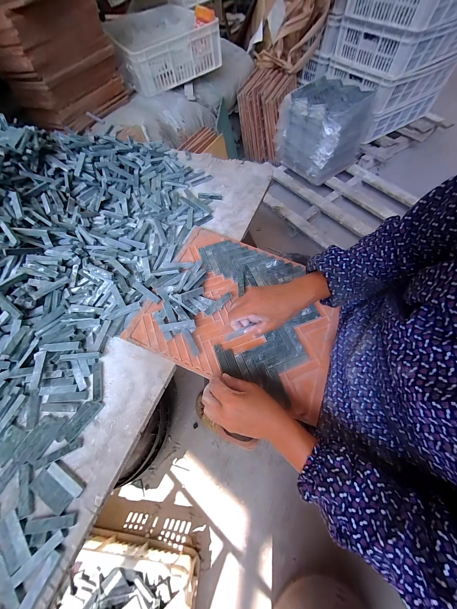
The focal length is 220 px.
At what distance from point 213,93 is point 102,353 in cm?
139.7

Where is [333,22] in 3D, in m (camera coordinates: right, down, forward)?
(0.514, -1.382, 1.095)

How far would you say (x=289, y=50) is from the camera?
1.244 metres

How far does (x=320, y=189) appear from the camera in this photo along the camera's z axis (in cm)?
116.8

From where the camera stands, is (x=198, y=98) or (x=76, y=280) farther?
(x=198, y=98)

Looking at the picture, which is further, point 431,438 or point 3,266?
point 3,266

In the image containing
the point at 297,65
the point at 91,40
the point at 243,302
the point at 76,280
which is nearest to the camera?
the point at 243,302

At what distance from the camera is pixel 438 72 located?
1.098 meters

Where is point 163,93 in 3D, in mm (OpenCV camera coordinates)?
(-294, -955, 1010)

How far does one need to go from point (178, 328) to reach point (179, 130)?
983 millimetres

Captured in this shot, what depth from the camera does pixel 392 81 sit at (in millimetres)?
1025

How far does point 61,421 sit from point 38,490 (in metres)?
0.083

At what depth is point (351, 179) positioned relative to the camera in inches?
46.67

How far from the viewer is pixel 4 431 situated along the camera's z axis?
340 mm

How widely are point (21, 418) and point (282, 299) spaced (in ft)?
1.474

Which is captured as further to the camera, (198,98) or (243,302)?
(198,98)

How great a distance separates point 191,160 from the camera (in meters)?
0.654

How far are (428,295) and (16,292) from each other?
2.083 feet

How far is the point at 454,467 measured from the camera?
0.655ft

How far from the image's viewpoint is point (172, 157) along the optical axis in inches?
26.08

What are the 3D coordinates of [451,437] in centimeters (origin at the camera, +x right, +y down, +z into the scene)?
(19.8, 11.8, 19.8)

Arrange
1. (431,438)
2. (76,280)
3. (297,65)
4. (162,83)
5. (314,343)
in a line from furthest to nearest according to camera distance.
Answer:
1. (297,65)
2. (162,83)
3. (76,280)
4. (314,343)
5. (431,438)

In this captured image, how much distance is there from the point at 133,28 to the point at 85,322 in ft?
5.364
